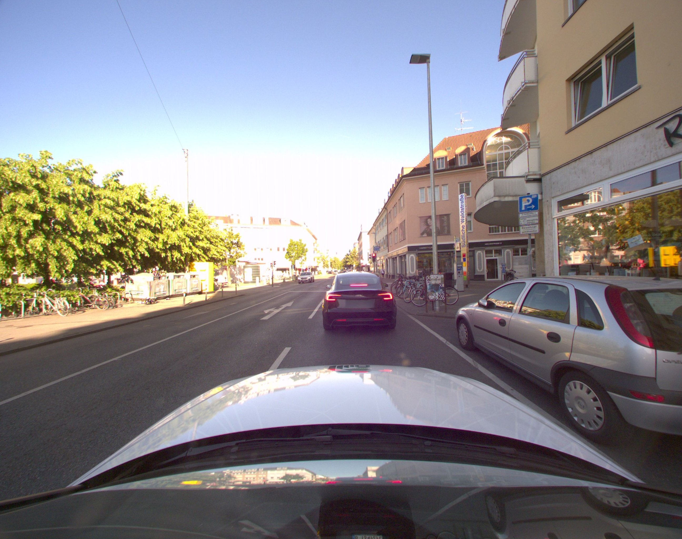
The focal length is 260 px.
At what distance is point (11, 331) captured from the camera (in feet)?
25.0

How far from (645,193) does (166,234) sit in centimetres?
2092

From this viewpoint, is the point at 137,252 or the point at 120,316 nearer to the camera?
the point at 120,316

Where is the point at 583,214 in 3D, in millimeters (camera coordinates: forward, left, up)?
(8221, -7659, 1704)

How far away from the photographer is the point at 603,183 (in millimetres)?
6585

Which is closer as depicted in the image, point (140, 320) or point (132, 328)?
point (132, 328)

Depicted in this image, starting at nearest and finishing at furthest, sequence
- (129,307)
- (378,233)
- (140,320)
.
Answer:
1. (140,320)
2. (129,307)
3. (378,233)

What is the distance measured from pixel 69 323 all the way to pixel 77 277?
5879 millimetres

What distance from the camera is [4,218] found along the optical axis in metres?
9.77

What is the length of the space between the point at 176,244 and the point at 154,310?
6892 millimetres

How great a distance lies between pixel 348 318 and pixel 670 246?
6995mm

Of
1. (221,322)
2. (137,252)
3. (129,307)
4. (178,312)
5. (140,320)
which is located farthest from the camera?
(137,252)

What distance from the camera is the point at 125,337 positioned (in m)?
6.73

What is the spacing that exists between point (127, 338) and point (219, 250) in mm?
16247

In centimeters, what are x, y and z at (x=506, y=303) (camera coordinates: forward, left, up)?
(364, -230, -49)

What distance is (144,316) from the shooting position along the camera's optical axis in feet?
33.4

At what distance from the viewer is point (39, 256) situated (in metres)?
10.1

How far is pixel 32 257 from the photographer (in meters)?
9.95

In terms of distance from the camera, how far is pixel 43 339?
677 cm

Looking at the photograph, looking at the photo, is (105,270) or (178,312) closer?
(178,312)

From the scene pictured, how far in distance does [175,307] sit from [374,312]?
1126 cm

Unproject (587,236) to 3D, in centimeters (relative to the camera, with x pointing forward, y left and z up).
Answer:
(821, -777, 100)

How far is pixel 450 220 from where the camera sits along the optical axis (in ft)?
84.8
